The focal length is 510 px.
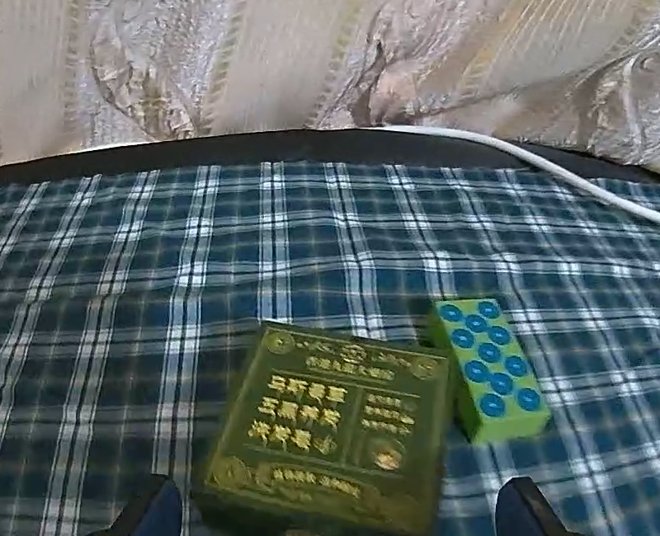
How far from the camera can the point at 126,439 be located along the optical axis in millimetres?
162

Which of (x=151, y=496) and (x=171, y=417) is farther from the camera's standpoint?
(x=171, y=417)

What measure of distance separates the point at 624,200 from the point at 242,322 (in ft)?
0.85

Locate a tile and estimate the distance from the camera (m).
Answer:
[492, 377], 0.175 m

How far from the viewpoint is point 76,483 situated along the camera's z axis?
14.6cm

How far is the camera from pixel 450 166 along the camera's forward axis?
0.33 meters

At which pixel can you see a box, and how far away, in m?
(335, 439), 0.132 m

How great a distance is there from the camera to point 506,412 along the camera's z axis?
16.4cm

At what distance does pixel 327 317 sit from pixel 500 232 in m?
0.12

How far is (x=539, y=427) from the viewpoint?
0.556 feet

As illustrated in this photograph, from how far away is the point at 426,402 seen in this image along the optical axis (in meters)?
0.14

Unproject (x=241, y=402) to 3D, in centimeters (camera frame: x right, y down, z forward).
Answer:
(-2.6, 3.8, 14.2)

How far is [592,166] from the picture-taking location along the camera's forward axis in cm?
34.0

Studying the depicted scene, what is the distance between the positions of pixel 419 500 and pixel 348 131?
0.892 ft

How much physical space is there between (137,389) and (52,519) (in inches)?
2.34

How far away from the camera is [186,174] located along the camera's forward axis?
0.975 ft

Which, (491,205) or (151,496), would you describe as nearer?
(151,496)

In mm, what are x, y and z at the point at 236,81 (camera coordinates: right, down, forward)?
(-60, -123, 311)

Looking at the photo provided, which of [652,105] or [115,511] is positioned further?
[652,105]
